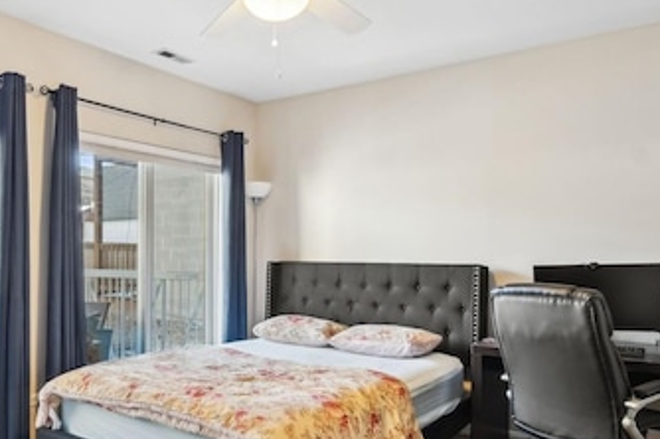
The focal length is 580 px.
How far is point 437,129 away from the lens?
4.43 meters

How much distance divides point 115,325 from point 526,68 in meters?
3.36

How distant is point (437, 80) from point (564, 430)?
261 centimetres

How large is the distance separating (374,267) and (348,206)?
0.57 meters

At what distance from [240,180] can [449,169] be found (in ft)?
5.42

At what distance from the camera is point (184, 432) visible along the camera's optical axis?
89.4 inches

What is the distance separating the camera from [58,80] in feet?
11.5

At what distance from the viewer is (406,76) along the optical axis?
181 inches

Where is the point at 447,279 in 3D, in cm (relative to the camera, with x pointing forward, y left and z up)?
(418, -78, -43)

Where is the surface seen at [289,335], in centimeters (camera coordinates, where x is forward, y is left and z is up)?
(419, 31, -85)

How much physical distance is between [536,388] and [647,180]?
5.42ft

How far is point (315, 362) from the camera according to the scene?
341 centimetres

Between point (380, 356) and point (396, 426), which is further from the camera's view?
point (380, 356)

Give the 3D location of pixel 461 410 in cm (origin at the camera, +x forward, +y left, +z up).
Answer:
(366, -79, -119)

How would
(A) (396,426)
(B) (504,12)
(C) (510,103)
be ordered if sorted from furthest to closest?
1. (C) (510,103)
2. (B) (504,12)
3. (A) (396,426)

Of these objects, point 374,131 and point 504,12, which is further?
point 374,131

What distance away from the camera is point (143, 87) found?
13.5 ft

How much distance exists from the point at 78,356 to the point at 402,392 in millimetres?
1936

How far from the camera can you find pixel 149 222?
4387 mm

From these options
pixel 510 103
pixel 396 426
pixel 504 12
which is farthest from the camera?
pixel 510 103

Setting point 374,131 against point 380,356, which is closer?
point 380,356

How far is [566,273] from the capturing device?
3.70m

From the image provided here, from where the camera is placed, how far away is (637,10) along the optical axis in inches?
144
